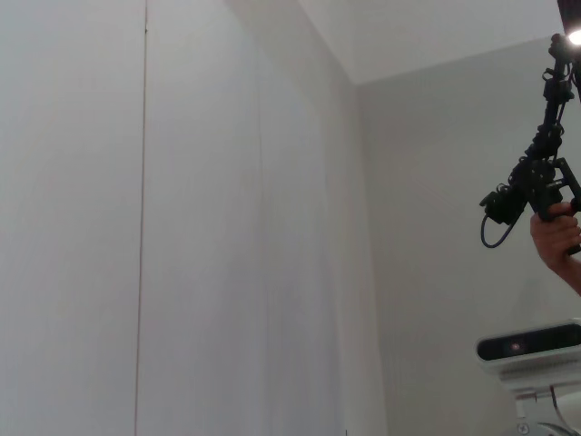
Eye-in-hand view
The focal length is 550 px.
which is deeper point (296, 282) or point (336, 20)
Point (336, 20) lies farther out.
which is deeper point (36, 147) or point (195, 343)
Point (195, 343) lies farther out.
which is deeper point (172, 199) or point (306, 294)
Point (306, 294) lies farther out.
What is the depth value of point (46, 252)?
Looks like 56.7 centimetres.
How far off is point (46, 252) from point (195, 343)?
Roughly 27.8 centimetres.
